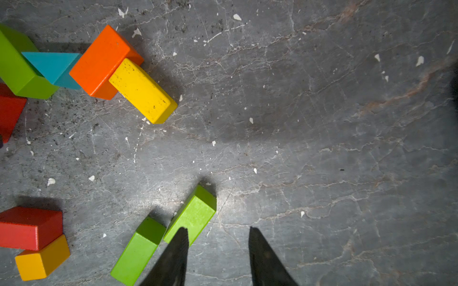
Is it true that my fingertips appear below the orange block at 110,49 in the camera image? yes
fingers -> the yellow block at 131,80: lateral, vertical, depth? left: 8.9 centimetres / up: 6.9 centimetres / forward: 10.1 centimetres
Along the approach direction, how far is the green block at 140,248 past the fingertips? 4.6 centimetres
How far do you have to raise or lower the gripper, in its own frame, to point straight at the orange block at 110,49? up: 9.4 centimetres
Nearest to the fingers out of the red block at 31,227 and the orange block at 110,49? the orange block
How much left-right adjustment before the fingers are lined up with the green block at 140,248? left: 9.0 centimetres
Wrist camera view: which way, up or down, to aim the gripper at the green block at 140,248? down
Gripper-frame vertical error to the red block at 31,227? down: 6.9 centimetres
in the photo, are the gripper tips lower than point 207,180 yes
